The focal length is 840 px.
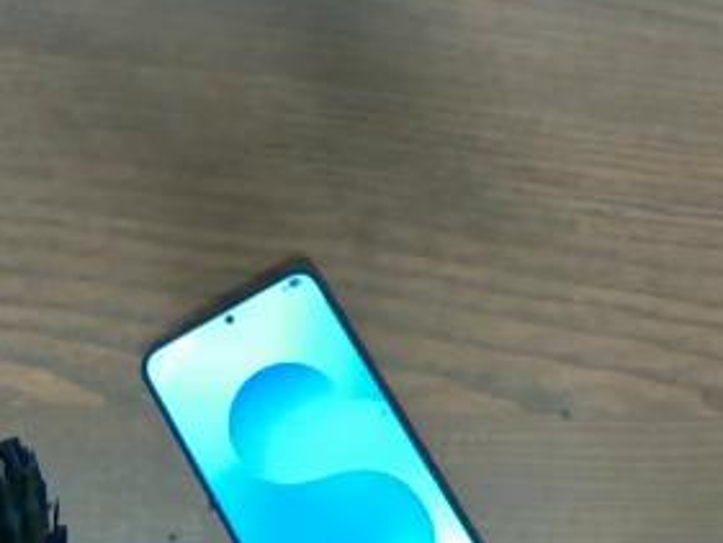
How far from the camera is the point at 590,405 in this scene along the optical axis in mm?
346

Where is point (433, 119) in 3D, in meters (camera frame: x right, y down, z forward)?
(0.033, -0.068, 0.370)

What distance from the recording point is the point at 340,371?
32.7cm

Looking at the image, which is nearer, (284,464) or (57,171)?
(284,464)

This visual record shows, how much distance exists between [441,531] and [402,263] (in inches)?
4.21

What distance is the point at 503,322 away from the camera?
350 millimetres

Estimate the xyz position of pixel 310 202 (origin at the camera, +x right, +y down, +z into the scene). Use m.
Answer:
(-0.021, -0.030, 0.353)

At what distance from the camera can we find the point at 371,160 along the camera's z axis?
36.2cm

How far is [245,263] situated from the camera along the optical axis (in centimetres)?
34.3

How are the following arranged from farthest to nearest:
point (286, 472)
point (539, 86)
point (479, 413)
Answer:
point (539, 86), point (479, 413), point (286, 472)

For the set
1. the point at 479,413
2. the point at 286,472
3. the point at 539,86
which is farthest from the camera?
the point at 539,86

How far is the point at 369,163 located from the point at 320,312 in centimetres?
7.2

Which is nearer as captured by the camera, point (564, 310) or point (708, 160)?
point (564, 310)

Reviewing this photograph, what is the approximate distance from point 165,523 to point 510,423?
138mm

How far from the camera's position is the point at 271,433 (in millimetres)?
319

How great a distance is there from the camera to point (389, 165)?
36.2cm

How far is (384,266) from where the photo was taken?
35.0 cm

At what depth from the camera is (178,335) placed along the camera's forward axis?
33.0 cm

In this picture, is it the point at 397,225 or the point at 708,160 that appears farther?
the point at 708,160

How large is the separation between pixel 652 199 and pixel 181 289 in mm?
211

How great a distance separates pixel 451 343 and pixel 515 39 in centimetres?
14.9

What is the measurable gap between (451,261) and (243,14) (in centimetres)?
14.4

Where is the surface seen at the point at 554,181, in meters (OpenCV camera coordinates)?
(0.087, -0.041, 0.370)
